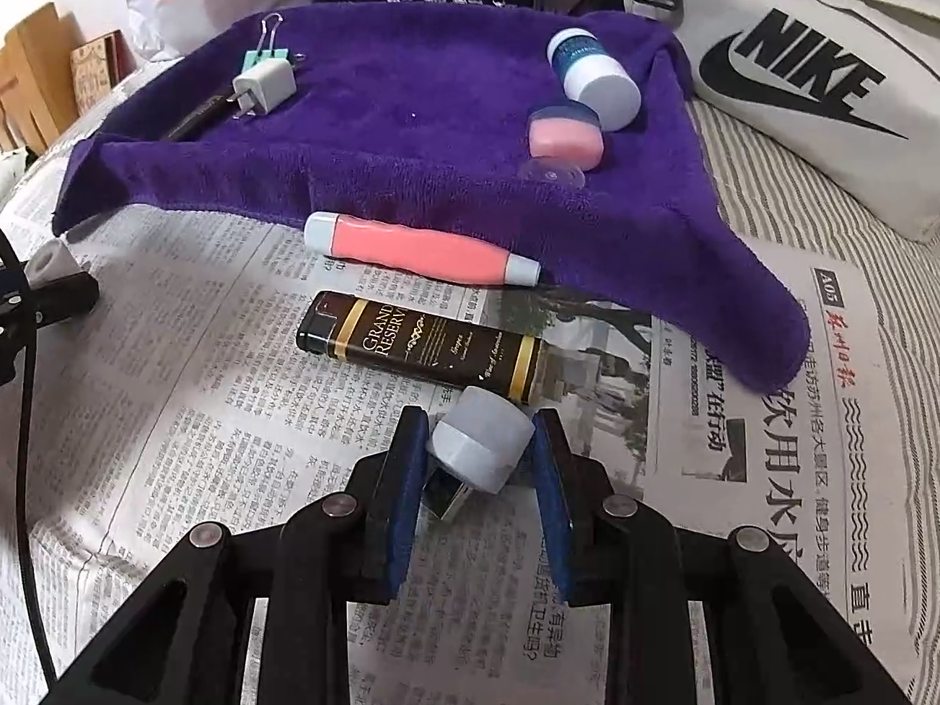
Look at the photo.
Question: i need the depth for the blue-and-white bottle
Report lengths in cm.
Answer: 19.8

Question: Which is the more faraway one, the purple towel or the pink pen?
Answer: purple towel

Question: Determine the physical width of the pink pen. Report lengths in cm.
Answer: 1.6

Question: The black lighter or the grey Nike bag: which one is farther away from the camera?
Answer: grey Nike bag

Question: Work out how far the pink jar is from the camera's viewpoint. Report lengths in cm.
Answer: 18.2

